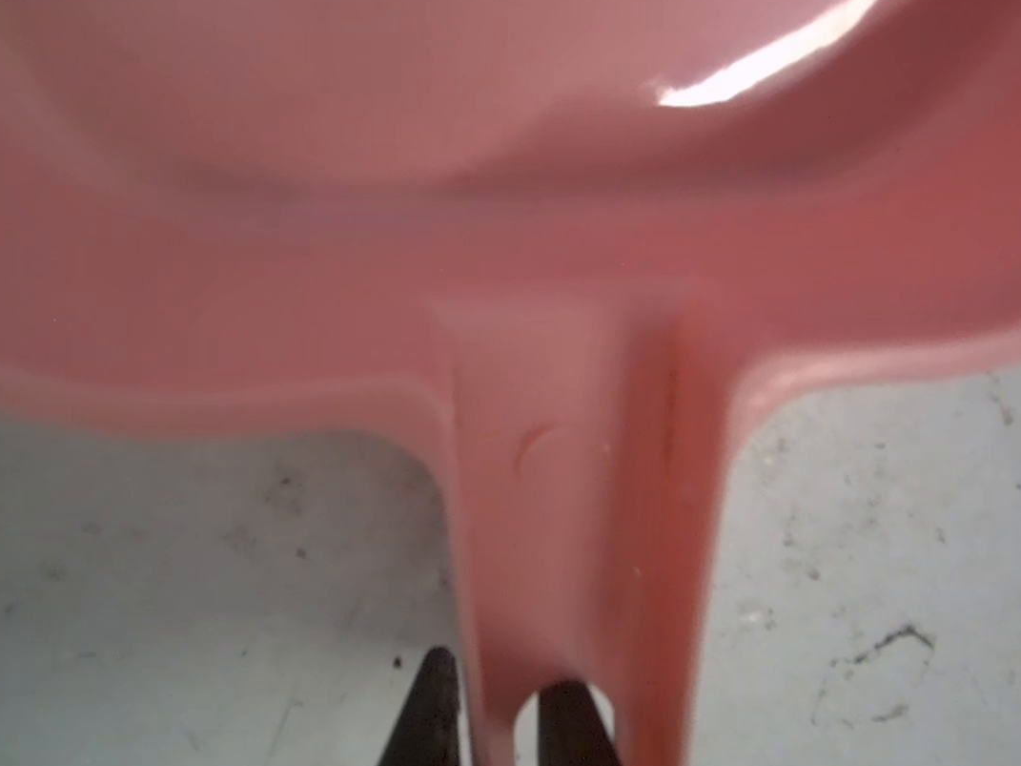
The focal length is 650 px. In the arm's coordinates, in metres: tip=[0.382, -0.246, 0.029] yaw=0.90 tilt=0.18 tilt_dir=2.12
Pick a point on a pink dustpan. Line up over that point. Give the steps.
Pink dustpan: at (507, 113)
Going straight down, the gripper lands at: (500, 697)
Gap right in the image ≈ 0.001 m
Gap up in the image ≈ 0.076 m
Image right, in the arm's axes = (cos(yaw), sin(yaw)) = (cos(0.90), sin(0.90)) = (0.622, 0.783)
Image up, in the arm's axes = (-sin(yaw), cos(yaw)) = (-0.783, 0.622)
Move = gap right × image right + gap up × image up = 0.001 × (0.622, 0.783) + 0.076 × (-0.783, 0.622) = (-0.059, 0.048) m
Target = tip + move = (0.382, -0.246) + (-0.059, 0.048) = (0.323, -0.198) m
Distance to move = √((-0.059)² + 0.048²) = 0.076 m
Already lined up (within 0.02 m)? 0.076 ≥ 0.02, so no
